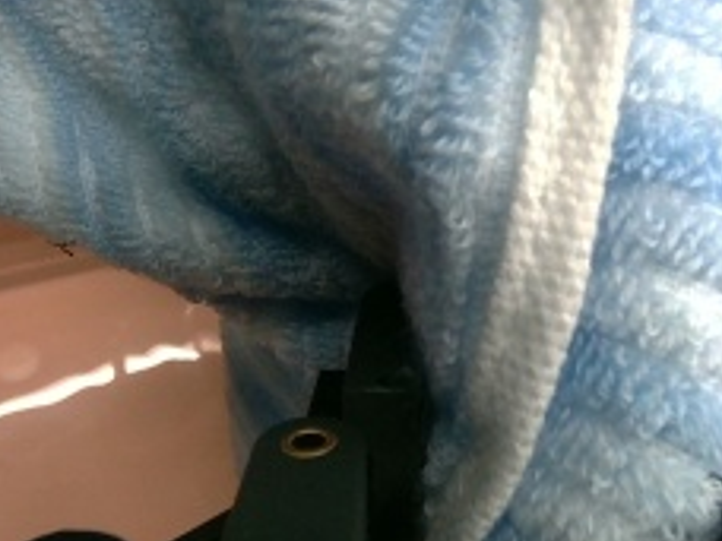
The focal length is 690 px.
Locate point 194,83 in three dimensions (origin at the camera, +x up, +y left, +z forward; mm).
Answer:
(23, 20, 88)

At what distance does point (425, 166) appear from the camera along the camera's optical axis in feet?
0.224

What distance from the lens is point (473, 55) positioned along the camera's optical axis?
6.7 centimetres

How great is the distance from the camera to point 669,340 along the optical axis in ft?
0.202

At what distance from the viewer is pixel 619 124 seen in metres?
0.064

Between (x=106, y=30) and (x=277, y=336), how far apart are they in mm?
47

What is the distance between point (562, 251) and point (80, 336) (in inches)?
10.73

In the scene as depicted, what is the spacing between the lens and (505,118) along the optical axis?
65mm

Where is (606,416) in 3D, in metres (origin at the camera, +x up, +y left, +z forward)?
(-0.014, -0.023, 0.063)

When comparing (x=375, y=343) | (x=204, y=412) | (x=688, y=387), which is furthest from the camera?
(x=204, y=412)

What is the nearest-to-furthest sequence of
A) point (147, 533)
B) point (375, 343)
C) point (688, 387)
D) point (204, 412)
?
point (688, 387), point (375, 343), point (147, 533), point (204, 412)

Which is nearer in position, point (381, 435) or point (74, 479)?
point (381, 435)

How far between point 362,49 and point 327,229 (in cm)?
2.9

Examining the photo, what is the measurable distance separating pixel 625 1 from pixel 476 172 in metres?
0.021

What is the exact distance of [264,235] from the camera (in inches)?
3.80

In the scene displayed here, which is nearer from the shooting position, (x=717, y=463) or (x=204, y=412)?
(x=717, y=463)

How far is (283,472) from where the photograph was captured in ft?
0.221

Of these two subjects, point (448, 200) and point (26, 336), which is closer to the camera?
point (448, 200)

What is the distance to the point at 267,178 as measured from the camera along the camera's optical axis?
0.091 meters

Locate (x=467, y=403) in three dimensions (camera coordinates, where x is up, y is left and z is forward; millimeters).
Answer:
(-14, -11, 70)

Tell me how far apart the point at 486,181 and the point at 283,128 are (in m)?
0.028

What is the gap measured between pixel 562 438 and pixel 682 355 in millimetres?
14

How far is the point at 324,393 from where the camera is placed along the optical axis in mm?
88
